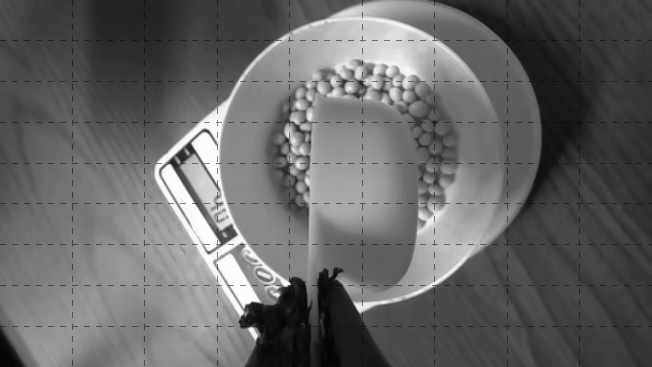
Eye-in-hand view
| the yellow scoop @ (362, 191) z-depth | 0.112 metres |
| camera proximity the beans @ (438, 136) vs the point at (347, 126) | the point at (347, 126) |
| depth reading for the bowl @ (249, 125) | 0.186 metres |
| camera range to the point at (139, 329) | 0.312 metres |
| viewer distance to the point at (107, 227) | 0.305 metres |
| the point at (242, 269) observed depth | 0.259 metres |
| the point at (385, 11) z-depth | 0.193 metres |
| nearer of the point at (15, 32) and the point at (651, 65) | the point at (651, 65) |
